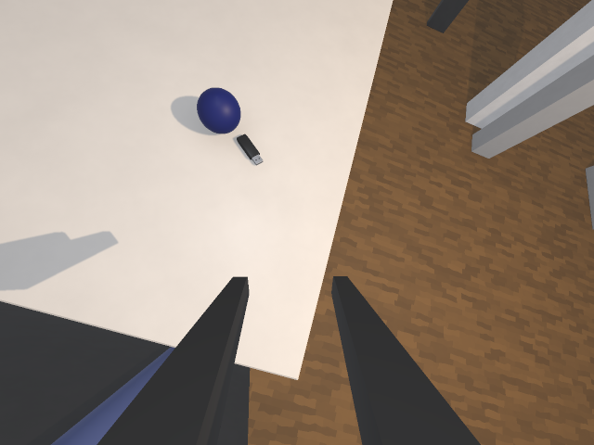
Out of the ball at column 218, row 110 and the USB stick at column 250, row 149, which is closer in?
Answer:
The ball
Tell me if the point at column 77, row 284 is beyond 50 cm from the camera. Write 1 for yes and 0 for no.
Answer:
0
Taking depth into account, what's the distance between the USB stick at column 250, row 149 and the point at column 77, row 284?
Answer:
About 25.9 cm
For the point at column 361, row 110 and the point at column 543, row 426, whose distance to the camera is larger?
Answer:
The point at column 543, row 426
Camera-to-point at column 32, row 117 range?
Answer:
About 28.2 cm
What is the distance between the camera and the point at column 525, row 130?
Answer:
About 144.4 cm
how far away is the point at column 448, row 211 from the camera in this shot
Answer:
About 154.2 cm
